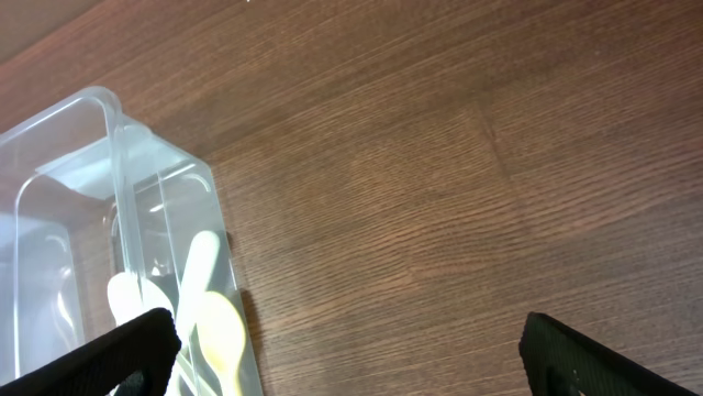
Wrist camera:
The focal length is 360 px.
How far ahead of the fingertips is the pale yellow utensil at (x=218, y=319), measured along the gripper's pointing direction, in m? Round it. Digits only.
0.11
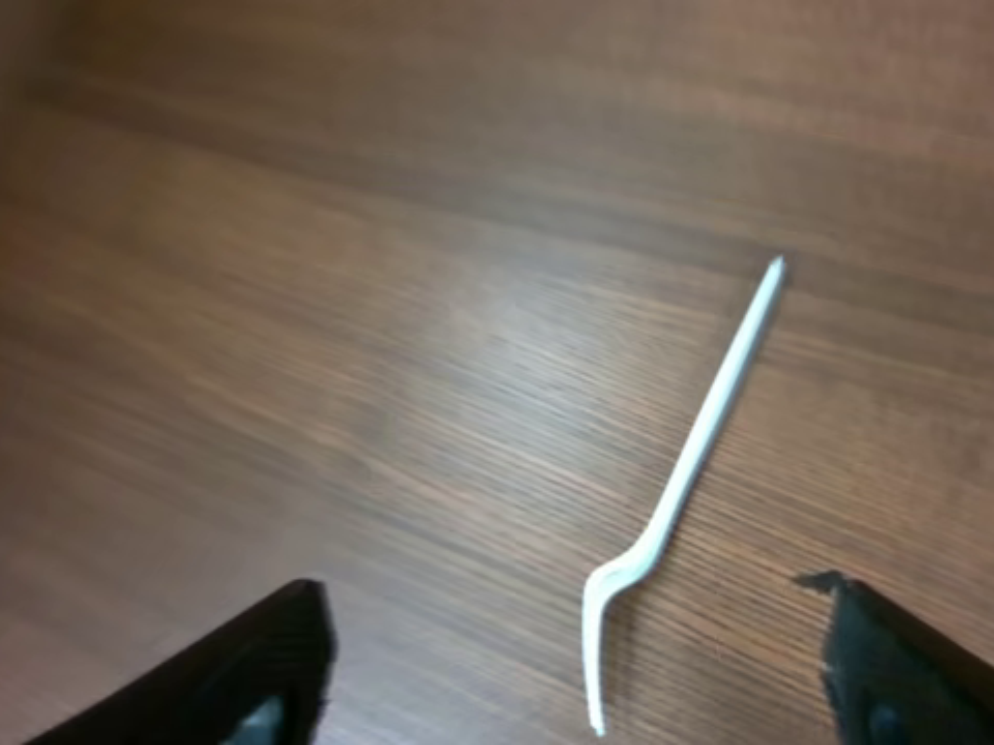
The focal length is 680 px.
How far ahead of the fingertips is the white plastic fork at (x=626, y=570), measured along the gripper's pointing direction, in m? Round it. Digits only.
0.11
